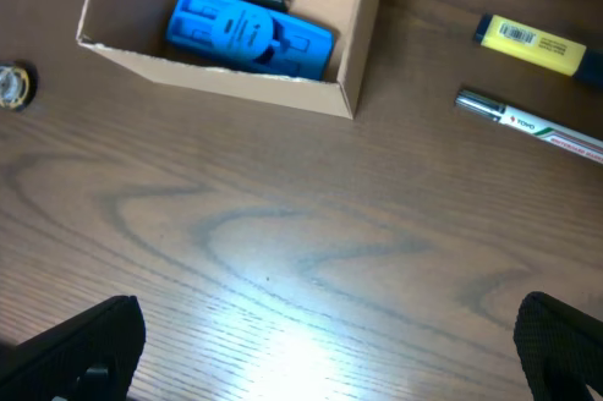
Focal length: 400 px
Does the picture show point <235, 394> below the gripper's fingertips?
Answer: yes
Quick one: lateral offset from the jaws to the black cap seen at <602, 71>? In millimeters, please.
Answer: 210 to the right
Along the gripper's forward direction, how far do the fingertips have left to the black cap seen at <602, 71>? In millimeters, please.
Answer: 238
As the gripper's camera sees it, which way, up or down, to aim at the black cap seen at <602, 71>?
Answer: up
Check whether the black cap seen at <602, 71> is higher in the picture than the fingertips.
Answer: yes
